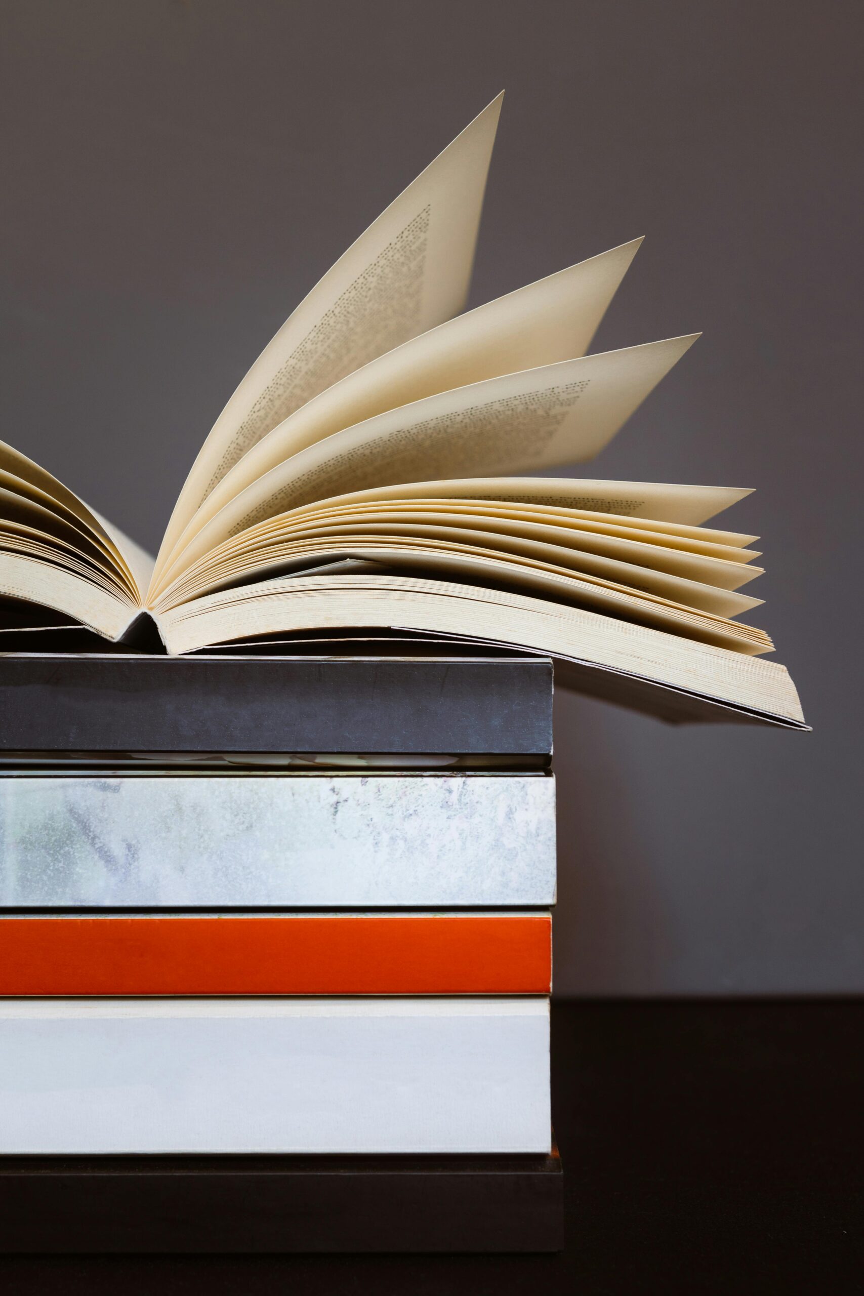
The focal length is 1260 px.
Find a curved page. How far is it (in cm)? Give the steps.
Position in the image: (359, 305)
Edges: (157, 561), (499, 95)
Apparent span = sqrt((499 - 157)**2 + (561 - 95)**2) = 578 px
Actual span ~ 12.1 cm
Distance from the camera = focal length * actual span / apparent span = 1260 * 12.1 / 578 = 26.4 cm
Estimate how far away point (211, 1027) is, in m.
0.219
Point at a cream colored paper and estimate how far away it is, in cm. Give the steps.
Position in the image: (459, 437)
Edges: (156, 581), (692, 340)
Apparent span = sqrt((692 - 156)**2 + (581 - 340)**2) = 588 px
Actual span ~ 11.7 cm
Distance from the camera = focal length * actual span / apparent span = 1260 * 11.7 / 588 = 25.1 cm
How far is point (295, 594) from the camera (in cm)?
22.5
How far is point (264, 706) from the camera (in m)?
0.224
